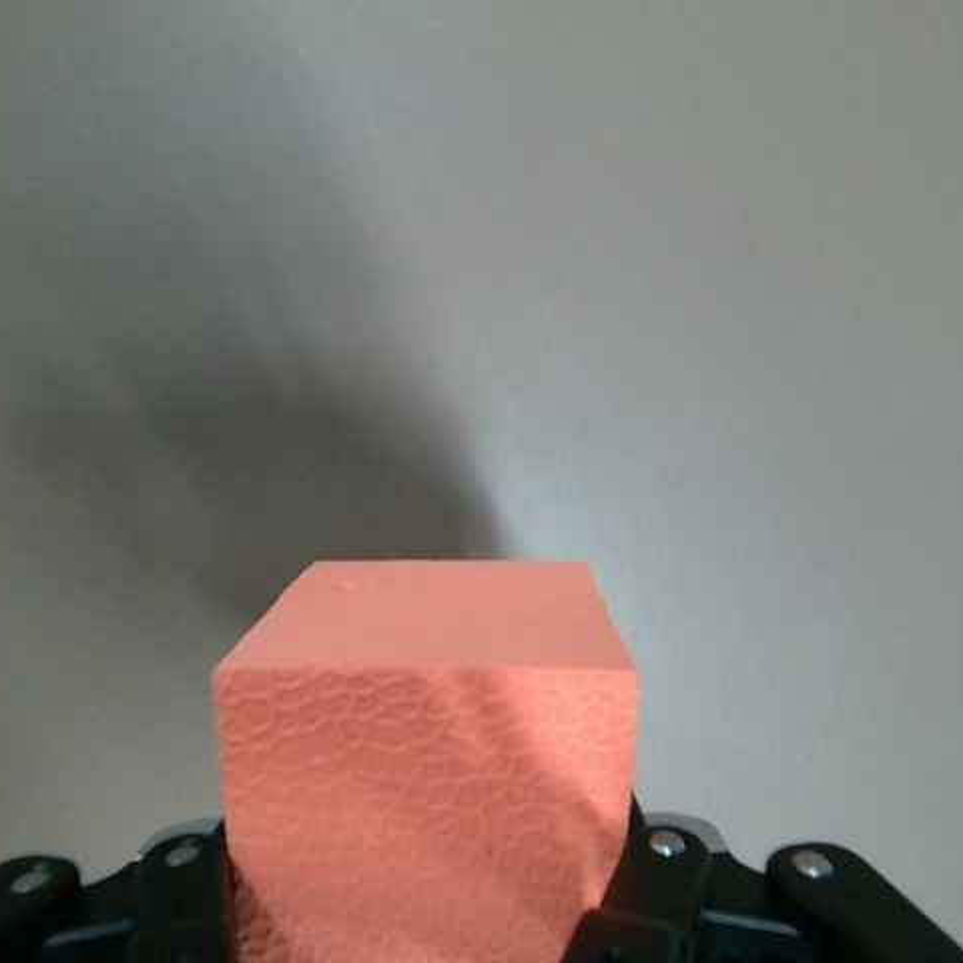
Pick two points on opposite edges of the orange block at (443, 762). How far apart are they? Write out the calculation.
Real size ≈ 5.7 cm
Endpoints: (221, 762), (632, 762)
Apparent size = 632 - 221 = 411 px
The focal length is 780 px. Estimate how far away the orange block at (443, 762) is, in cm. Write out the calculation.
Depth = focal length * real size / apparent size = 780 * 5.7 / 411 = 10.8 cm
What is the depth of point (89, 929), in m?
0.103
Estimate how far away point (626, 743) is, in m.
0.107
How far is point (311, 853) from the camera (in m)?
0.108
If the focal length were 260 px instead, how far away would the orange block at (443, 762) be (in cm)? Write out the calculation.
Depth = focal length * real size / apparent size = 260 * 5.7 / 411 = 3.6 cm
